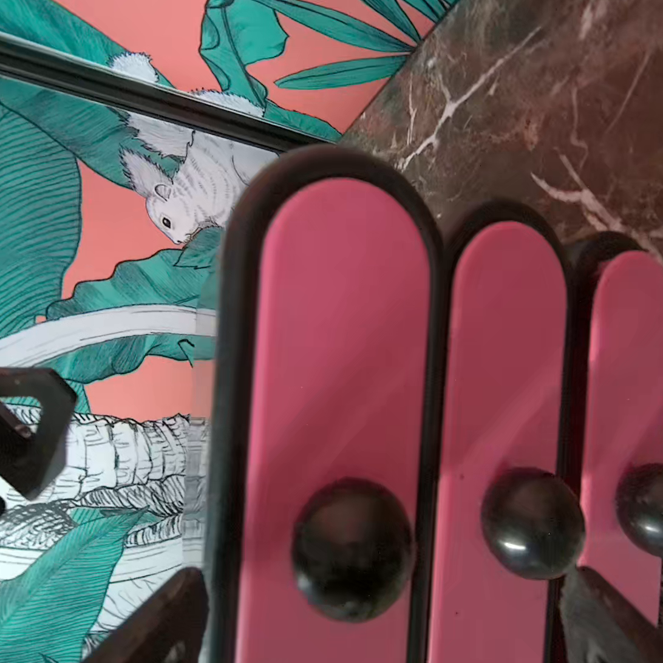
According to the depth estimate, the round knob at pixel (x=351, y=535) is 3.8 inches from the camera.
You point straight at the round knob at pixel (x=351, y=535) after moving 0.3 inches left and 0.3 inches up.
